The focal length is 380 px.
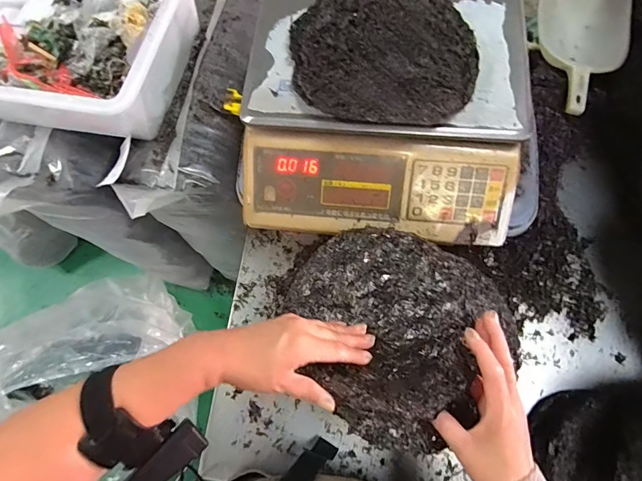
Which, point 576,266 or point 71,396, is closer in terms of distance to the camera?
point 71,396

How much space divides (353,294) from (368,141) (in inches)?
6.93

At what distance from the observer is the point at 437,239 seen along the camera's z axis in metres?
0.461

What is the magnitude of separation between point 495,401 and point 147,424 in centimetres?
27.2

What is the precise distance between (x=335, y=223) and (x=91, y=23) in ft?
1.494

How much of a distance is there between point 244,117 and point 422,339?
1.018ft

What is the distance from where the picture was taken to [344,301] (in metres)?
0.398

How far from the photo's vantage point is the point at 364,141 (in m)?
0.434

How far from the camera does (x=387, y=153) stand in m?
0.436

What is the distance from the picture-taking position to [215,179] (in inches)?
21.73

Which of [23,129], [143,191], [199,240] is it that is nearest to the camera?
[143,191]

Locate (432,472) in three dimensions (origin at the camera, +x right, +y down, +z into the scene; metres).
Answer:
(0.162, 0.333, 0.549)

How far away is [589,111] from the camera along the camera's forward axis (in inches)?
28.04

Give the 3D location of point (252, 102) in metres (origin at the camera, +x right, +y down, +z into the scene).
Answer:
(-0.077, -0.158, 0.430)

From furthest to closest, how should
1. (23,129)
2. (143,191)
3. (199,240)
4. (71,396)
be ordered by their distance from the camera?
1. (199,240)
2. (23,129)
3. (143,191)
4. (71,396)

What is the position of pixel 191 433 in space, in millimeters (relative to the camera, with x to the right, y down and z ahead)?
(-107, 161, 326)

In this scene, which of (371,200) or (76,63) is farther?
(76,63)

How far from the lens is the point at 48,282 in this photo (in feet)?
4.405

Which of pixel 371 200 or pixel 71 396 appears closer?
pixel 71 396

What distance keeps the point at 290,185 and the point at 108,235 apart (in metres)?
0.448

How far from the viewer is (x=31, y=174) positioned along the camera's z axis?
1.835ft

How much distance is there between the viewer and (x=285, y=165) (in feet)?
1.509

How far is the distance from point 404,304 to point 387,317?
0.022 metres
